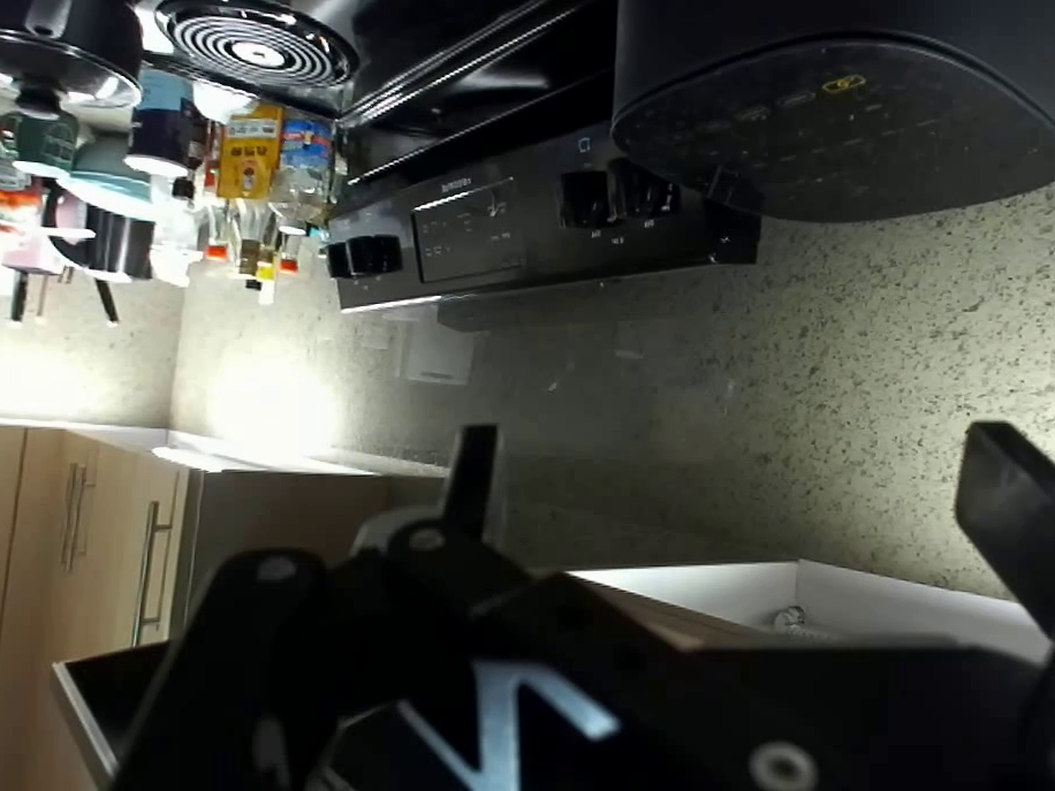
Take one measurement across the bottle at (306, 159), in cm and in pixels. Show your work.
Actual size ~ 17.3 cm
Endpoints: (290, 234), (315, 119)
Apparent size = sqrt((315 - 290)**2 + (234 - 119)**2) = 118 px
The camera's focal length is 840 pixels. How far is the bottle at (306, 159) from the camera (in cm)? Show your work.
Depth = focal length * actual size / apparent size = 840 * 17.3 / 118 = 123.2 cm
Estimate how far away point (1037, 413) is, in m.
0.587
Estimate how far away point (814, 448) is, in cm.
72.8
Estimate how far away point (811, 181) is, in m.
0.623
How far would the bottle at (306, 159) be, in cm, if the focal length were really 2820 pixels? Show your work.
Depth = focal length * actual size / apparent size = 2820 * 17.3 / 118 = 413.4 cm
